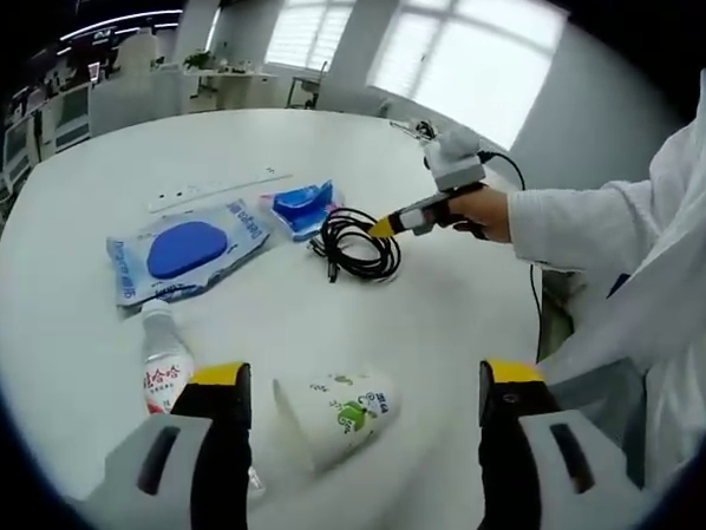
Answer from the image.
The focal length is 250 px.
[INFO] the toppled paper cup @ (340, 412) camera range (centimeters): 14.4
